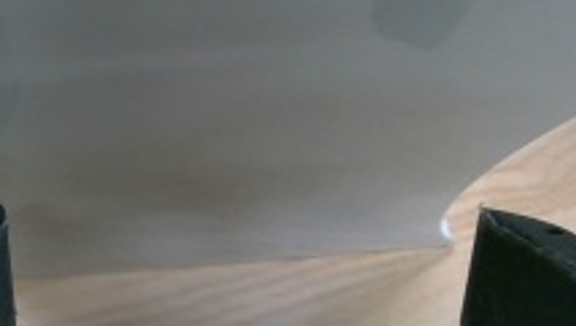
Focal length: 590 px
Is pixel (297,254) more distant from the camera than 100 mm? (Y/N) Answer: Y
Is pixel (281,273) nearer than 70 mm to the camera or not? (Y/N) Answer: N
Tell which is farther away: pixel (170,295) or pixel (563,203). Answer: pixel (563,203)
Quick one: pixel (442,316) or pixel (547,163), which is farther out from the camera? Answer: pixel (547,163)
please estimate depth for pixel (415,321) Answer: approximately 177 mm
